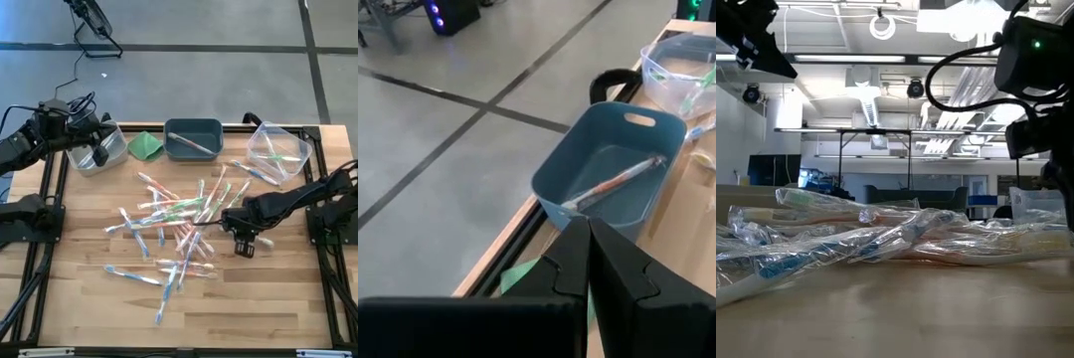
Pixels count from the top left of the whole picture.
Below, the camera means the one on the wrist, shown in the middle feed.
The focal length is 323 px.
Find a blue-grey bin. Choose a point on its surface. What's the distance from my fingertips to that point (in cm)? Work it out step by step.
Where the fingertips would meet: pixel (588, 237), depth ≈ 11.0 cm
Blue-grey bin: pixel (612, 170), depth ≈ 48.4 cm
Forward = object depth − fingertip depth = 48.4 − 11.0 = 37.4 cm
Right of the fingertips ≈ 7.0 cm
Down from the fingertips ≈ -3.6 cm
Distance = √(forward² + right² + down²) = √(37.4² + 7.0² + (-3.6)²) = 38.2 cm
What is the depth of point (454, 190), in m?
1.700
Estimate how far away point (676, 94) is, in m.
0.542
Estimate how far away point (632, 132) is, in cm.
48.5
